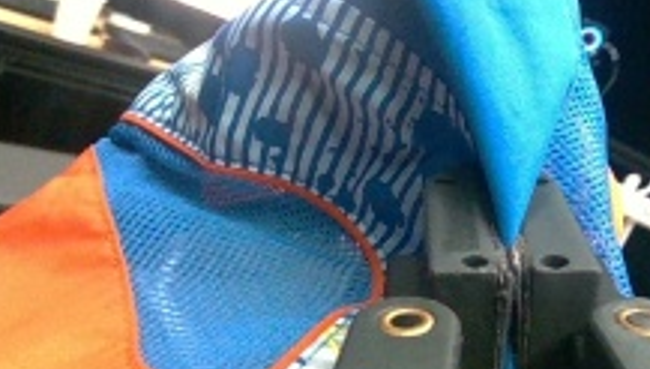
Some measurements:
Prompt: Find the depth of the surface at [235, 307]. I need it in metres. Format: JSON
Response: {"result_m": 0.131}

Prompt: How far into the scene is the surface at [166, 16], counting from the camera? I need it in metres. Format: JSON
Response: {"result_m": 1.651}

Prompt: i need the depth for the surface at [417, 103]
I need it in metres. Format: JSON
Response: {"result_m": 0.122}

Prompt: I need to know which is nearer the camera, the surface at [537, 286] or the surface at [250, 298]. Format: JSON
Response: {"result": "surface at [537, 286]"}

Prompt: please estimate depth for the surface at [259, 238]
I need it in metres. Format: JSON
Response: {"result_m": 0.142}

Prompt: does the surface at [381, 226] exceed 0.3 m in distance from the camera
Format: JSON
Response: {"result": false}

